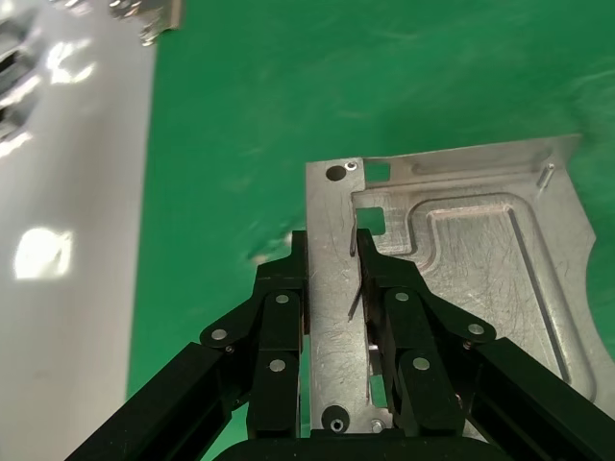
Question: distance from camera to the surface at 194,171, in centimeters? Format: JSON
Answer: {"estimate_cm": 24.4}

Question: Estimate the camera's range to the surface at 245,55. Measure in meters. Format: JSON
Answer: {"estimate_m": 0.256}

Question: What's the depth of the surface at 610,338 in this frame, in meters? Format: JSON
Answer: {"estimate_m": 0.155}

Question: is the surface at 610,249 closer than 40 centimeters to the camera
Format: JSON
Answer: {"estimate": true}

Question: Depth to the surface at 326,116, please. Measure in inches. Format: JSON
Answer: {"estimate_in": 8.8}

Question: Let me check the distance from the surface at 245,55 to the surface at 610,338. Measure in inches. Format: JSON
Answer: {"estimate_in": 9.2}

